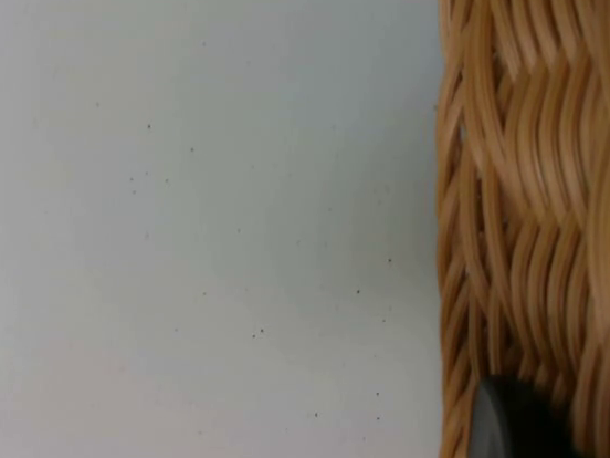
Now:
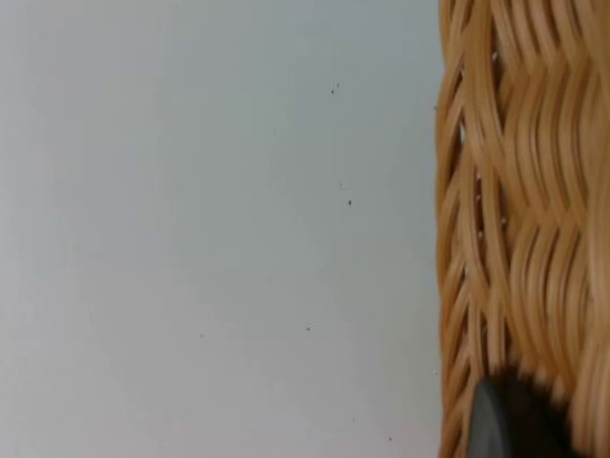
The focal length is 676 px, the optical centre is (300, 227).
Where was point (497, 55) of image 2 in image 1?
moved
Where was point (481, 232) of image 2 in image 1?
moved
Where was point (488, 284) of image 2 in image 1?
moved
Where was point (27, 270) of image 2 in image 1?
out of view
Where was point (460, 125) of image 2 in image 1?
moved
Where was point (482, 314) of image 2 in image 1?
moved
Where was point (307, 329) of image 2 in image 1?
out of view
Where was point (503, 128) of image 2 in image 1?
moved
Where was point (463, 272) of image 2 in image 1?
moved
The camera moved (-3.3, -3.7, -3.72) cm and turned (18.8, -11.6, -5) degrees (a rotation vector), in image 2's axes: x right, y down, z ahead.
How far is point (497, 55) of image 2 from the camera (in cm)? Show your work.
In image 1: it moved, so can't triangulate
Depth by eye ~ 11.8 cm
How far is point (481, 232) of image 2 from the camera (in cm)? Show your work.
In image 1: it moved, so can't triangulate
Depth by eye ~ 12.4 cm
